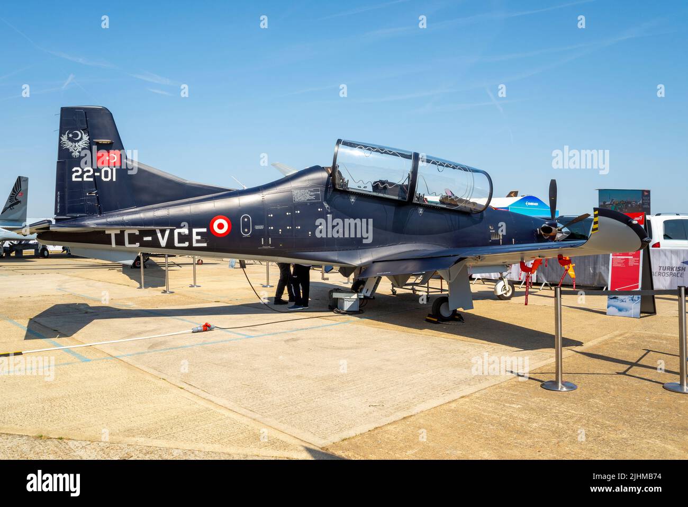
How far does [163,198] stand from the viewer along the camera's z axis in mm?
10391

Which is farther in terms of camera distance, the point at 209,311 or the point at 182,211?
the point at 209,311

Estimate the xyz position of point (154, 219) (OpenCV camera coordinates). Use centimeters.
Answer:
(-404, -72, 991)

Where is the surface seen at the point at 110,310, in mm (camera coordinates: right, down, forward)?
(-6278, 1521, 12469)

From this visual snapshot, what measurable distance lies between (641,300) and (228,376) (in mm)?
10754

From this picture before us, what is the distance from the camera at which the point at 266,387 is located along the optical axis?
6.05 metres

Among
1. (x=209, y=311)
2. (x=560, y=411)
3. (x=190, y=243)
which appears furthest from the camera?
(x=209, y=311)

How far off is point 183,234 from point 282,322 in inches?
115

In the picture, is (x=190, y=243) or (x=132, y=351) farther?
(x=190, y=243)

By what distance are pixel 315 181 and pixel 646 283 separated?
870 cm

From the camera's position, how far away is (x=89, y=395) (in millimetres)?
5668

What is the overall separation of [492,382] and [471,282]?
15038 mm

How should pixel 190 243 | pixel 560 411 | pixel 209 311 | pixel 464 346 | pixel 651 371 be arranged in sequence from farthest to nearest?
pixel 209 311 → pixel 190 243 → pixel 464 346 → pixel 651 371 → pixel 560 411

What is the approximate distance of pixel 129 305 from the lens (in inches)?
527

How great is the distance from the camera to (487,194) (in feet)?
40.4

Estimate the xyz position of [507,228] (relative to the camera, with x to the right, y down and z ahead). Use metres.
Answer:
(4.57, -0.71, 12.98)

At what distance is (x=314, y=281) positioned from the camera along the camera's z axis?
19.7 m

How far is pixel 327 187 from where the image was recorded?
11039 mm

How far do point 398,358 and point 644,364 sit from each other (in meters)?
3.81

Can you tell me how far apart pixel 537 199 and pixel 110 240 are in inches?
844

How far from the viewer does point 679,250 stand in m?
15.5

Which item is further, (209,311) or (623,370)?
(209,311)

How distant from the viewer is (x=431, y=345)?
855cm
